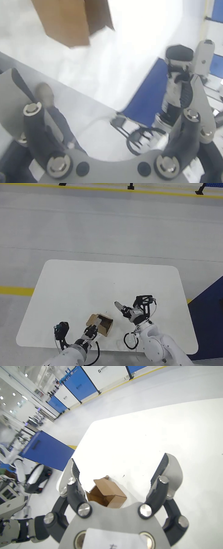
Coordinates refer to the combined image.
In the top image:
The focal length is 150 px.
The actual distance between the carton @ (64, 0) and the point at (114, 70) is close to 32.7 cm.
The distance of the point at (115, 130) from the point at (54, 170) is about 245.0 cm.
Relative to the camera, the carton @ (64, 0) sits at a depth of 17.2 cm.
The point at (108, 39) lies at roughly 39.0 cm from the camera.
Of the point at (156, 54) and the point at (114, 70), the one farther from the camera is the point at (156, 54).
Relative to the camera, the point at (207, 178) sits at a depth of 7.8 cm.
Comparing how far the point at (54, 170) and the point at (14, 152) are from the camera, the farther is the point at (14, 152).
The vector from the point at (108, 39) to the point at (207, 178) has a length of 37.0 cm.
